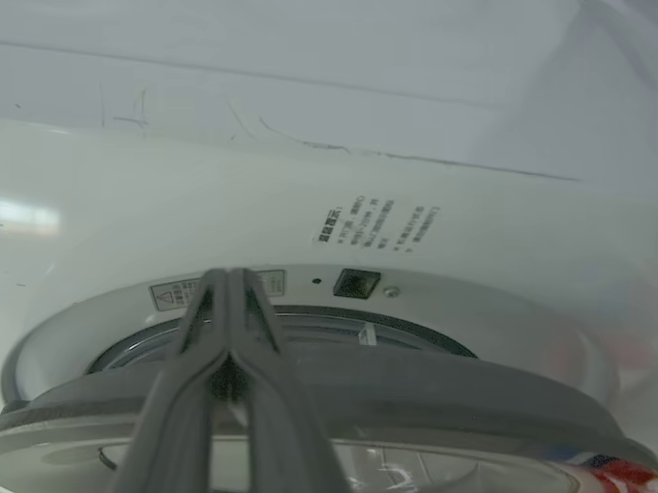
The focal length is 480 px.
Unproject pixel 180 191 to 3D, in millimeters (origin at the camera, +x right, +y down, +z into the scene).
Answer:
(-62, -23, 191)

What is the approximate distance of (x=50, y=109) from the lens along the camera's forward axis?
15.9 centimetres

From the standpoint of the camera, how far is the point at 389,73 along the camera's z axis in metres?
0.239

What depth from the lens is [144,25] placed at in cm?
21.4

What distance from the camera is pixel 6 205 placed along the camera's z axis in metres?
0.183

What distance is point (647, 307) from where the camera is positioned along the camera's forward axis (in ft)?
0.982

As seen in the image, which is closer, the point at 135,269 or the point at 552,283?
the point at 135,269

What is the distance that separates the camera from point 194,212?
0.658ft

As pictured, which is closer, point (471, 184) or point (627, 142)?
point (471, 184)

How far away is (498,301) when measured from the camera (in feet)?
0.927

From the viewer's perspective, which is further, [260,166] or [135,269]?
[135,269]

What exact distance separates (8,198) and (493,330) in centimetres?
27.2

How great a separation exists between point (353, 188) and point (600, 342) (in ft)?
0.681

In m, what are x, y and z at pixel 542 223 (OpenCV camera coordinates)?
(0.092, -0.010, 0.236)

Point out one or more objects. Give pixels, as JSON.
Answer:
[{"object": "washing machine door", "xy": [478, 415]}]

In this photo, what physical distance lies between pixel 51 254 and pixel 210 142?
104 millimetres

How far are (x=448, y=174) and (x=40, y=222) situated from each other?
178 millimetres

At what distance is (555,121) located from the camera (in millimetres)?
252
